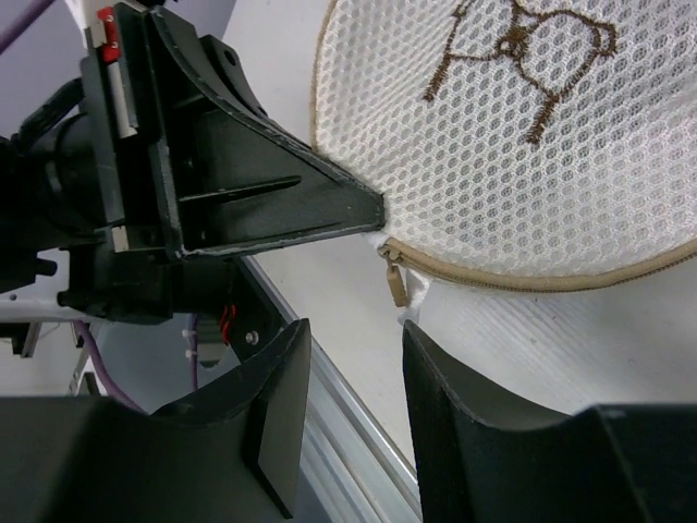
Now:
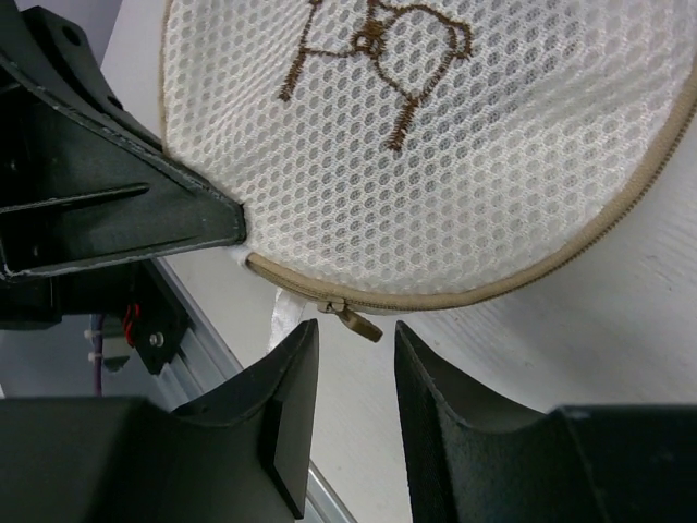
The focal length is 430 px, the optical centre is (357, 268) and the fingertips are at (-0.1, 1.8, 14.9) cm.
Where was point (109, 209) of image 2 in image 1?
[264, 200]
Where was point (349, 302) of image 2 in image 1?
[483, 285]
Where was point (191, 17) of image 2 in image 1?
[344, 34]
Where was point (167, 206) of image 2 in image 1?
[315, 196]
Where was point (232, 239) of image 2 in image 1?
[373, 224]
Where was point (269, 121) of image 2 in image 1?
[413, 119]
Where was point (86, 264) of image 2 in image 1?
[244, 246]
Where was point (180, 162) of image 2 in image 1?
[327, 158]
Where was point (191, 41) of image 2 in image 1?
[343, 54]
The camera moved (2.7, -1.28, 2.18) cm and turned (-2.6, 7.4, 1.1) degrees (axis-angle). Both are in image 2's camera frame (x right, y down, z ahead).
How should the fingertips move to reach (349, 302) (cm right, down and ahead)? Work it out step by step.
Match in image 1: (483, 285)
Lens distortion: small
Corrected for the turn = (483, 285) rotated by (2.6, -7.4, -1.1) degrees = (425, 263)
Shift in x = 425 − 349 = 76 px
Pixels from centre = 425 − 357 = 68 px
Depth = (focal length × move right − pixels from centre × move ahead) / shift = (430 × 2.7 − 68 × 2.18) / 76 = (1161 − 148.24) / 76 = 1012.76 / 76 = 13.3 cm
Right of the camera = (x − centre x) × depth / focal length = (349 − 357) × 13.3 / 430 = -0.2 cm
Down from the camera = (y − centre y) × depth / focal length = (302 − 268) × 13.3 / 430 = 1.1 cm
Offset = (right, down, depth) − fingertips = (-0.2, 1.1, 13.3) − (-0.1, 1.8, 14.9) = (-0.1, -0.7, -1.6) cm
Between the fingers? maybe
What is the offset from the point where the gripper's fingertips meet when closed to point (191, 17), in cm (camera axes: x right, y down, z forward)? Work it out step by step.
Match in image 1: (344, 34)
Lens distortion: small
Corrected for the turn = (344, 34) rotated by (2.6, -7.4, -1.1) degrees = (282, 6)
Shift in x = 282 − 191 = 91 px
Pixels from centre = 282 − 357 = -75 px
Depth = (focal length × move right − pixels from centre × move ahead) / shift = (430 × 2.7 − (-75) × 2.18) / 91 = (1161 − (-163.5)) / 91 = 1324.5 / 91 = 14.6 cm
Right of the camera ≈ -5.7 cm
Down from the camera ≈ -8.7 cm
Offset = (right, down, depth) − fingertips = (-5.7, -8.7, 14.6) − (-0.1, 1.8, 14.9) = (-5.6, -10.5, -0.3) cm
Between the fingers? no
